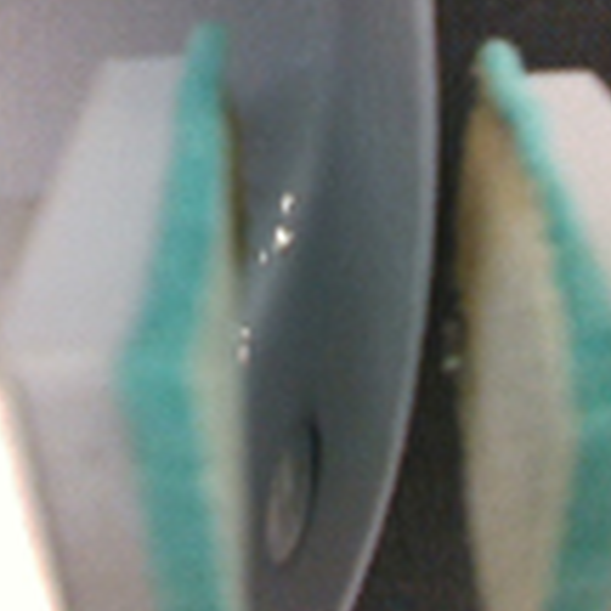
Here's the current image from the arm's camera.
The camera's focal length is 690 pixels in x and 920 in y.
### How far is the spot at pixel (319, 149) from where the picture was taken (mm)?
75 mm

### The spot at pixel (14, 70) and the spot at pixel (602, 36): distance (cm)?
6.4 cm

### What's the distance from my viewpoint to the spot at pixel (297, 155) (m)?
0.076 m

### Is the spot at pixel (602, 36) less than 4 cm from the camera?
no

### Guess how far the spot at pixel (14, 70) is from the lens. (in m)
0.075 m

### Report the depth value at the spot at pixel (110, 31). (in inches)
2.9 in

